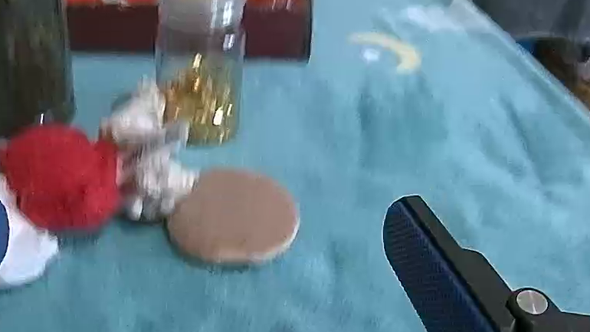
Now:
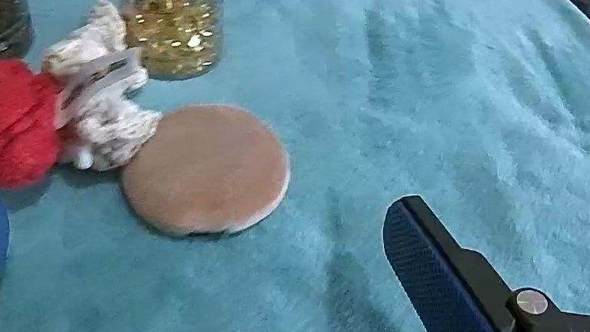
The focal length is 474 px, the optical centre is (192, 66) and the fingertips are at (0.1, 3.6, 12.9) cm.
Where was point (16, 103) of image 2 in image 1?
[82, 163]
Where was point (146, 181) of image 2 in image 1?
[186, 225]
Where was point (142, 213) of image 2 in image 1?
[183, 249]
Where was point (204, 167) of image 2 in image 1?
[231, 214]
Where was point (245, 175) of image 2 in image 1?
[264, 220]
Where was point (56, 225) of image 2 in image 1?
[114, 258]
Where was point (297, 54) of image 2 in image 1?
[300, 126]
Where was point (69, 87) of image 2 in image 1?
[128, 152]
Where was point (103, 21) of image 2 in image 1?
[148, 97]
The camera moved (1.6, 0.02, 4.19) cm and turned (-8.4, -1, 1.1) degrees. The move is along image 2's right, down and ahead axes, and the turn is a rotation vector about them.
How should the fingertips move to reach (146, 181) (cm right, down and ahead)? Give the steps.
Match in image 1: (186, 225)
Lens distortion: small
Without the rotation = (186, 225) rotated by (8.4, 1, -1.1) degrees = (197, 151)
Shift in x = 197 - 146 = 51 px
Pixels from centre = 197 - 192 = 5 px
Depth = (focal length * move right - pixels from centre * move ahead) / shift = (474 * 1.6 - 5 * 4.19) / 51 = (758.4 - 20.95) / 51 = 737.45 / 51 = 14.5 cm
Right of the camera = (x - centre x) * depth / focal length = (146 - 192) * 14.5 / 474 = -1.4 cm
Down from the camera = (y - centre y) * depth / focal length = (181 - 66) * 14.5 / 474 = 3.5 cm
Offset = (right, down, depth) - fingertips = (-1.4, 3.5, 14.5) - (0.1, 3.6, 12.9) = (-1.5, -0.1, 1.6) cm
Between the fingers? no
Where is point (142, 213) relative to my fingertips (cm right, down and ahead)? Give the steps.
Match in image 1: (183, 249)
Lens distortion: small
Without the rotation = (183, 249) rotated by (8.4, 1, -1.1) degrees = (194, 173)
Shift in x = 194 - 142 = 52 px
Pixels from centre = 194 - 192 = 2 px
Depth = (focal length * move right - pixels from centre * move ahead) / shift = (474 * 1.6 - 2 * 4.19) / 52 = (758.4 - 8.38) / 52 = 750.02 / 52 = 14.4 cm
Right of the camera ≈ -1.6 cm
Down from the camera ≈ 4.6 cm
Offset = (right, down, depth) - fingertips = (-1.6, 4.6, 14.4) - (0.1, 3.6, 12.9) = (-1.7, 1.0, 1.5) cm
Between the fingers? maybe
